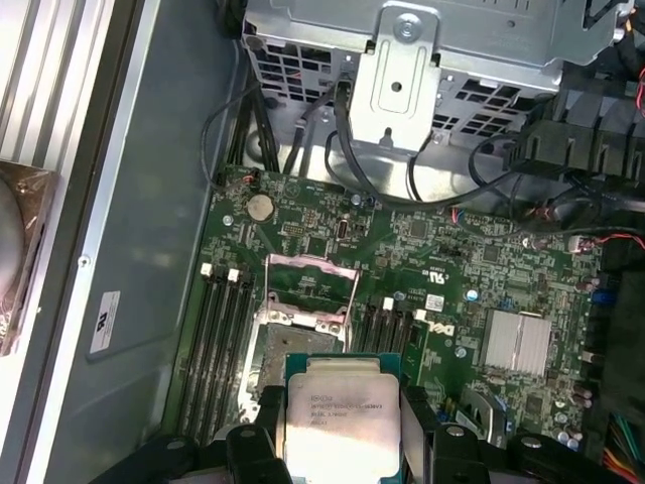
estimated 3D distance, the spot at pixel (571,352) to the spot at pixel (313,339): 195 mm
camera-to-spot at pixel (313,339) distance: 300 mm
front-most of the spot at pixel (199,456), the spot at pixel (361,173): the spot at pixel (199,456)
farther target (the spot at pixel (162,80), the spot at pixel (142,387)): the spot at pixel (142,387)
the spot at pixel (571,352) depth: 299 mm
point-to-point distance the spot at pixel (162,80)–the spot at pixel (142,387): 193 mm
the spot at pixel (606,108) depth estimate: 232 mm
